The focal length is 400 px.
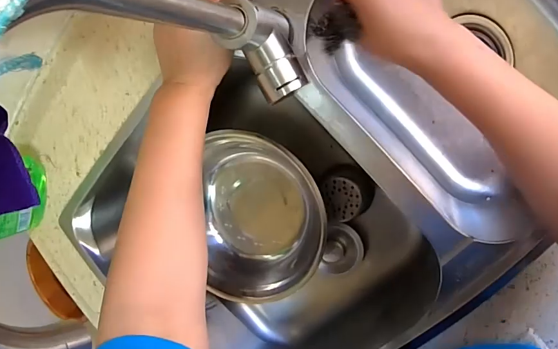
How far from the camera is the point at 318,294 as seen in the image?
21.71 inches

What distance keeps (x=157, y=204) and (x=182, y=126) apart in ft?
0.222

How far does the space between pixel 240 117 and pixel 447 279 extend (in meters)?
0.344

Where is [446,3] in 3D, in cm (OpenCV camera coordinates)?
(20.6, -20.2, 42.0)

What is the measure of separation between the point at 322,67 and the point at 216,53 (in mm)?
149

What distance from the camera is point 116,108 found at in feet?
1.387

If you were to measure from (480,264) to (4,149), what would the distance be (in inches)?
15.59

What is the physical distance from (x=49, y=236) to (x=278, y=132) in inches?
14.63

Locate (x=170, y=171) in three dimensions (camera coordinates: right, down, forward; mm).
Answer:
(-85, -1, 302)

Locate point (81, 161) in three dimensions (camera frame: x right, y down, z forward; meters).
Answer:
(-0.249, -0.011, 0.458)

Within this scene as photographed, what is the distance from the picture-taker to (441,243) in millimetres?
355

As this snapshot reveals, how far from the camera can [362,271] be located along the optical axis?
0.531 metres

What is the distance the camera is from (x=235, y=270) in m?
0.549

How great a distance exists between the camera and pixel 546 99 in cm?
23.0

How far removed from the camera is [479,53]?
9.69 inches

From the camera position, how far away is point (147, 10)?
180 millimetres

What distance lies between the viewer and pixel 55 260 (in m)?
0.514
